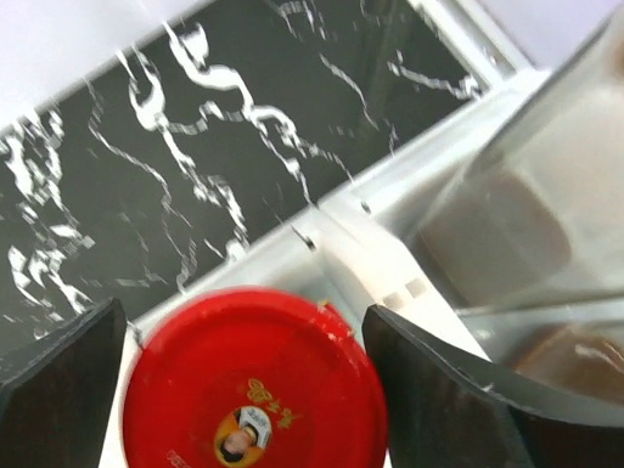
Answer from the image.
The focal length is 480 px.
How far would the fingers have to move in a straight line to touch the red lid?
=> About 4.2cm
